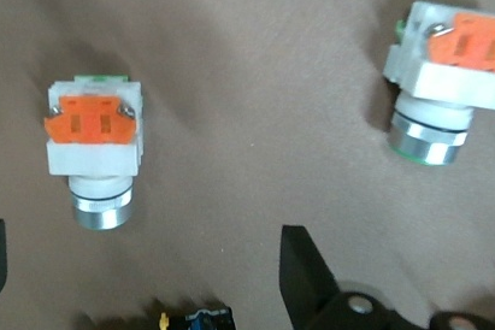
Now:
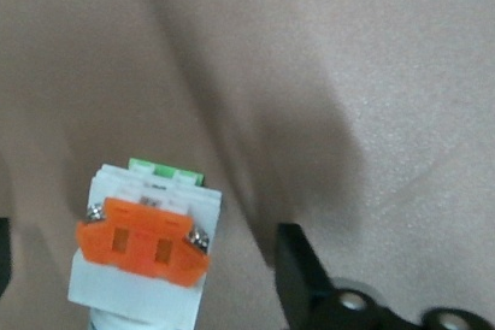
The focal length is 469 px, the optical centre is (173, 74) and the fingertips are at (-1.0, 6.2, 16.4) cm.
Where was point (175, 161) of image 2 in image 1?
[106, 71]
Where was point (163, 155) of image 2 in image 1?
[97, 69]
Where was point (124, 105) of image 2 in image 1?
[61, 38]
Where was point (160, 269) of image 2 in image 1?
[106, 136]
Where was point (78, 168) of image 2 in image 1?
[40, 92]
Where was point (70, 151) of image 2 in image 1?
[31, 81]
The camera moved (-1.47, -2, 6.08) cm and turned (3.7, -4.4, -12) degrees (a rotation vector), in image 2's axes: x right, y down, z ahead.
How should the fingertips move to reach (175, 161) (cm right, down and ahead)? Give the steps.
Same point in image 1: (106, 71)
Lens distortion: small
Corrected for the turn = (106, 71) rotated by (-3.7, 4.4, 12) degrees = (141, 91)
Disparity in y = 91 - 161 = -70 px
Pixels from centre = 91 - 74 = 17 px
Depth = (focal length * move down - pixels from centre * move ahead) / disparity = (469 * (-2) - 17 * 6.08) / (-70) = (-938 - 103.36) / (-70) = -1041.36 / (-70) = 14.9 cm
Right of the camera = (x - centre x) * depth / focal length = (175 - 173) * 14.9 / 469 = 0.1 cm
Down from the camera = (y - centre y) * depth / focal length = (161 - 74) * 14.9 / 469 = 2.8 cm
Offset = (right, down, depth) - fingertips = (0.1, 2.8, 14.9) - (-1.0, 6.2, 16.4) = (1.1, -3.4, -1.5) cm
Is that point where the fingertips would close? no
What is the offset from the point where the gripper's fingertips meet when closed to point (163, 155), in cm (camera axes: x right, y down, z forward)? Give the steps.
Same point in image 1: (97, 69)
Lens distortion: small
Corrected for the turn = (97, 69) rotated by (-3.7, 4.4, 12) degrees = (133, 87)
Disparity in y = 87 - 155 = -68 px
Pixels from centre = 87 - 74 = 13 px
Depth = (focal length * move down - pixels from centre * move ahead) / disparity = (469 * (-2) - 13 * 6.08) / (-68) = (-938 - 79.04) / (-68) = -1017.04 / (-68) = 15.0 cm
Right of the camera = (x - centre x) * depth / focal length = (163 - 173) * 15.0 / 469 = -0.3 cm
Down from the camera = (y - centre y) * depth / focal length = (155 - 74) * 15.0 / 469 = 2.6 cm
Offset = (right, down, depth) - fingertips = (-0.3, 2.6, 15.0) - (-1.0, 6.2, 16.4) = (0.7, -3.6, -1.4) cm
Is that point where the fingertips would close? no
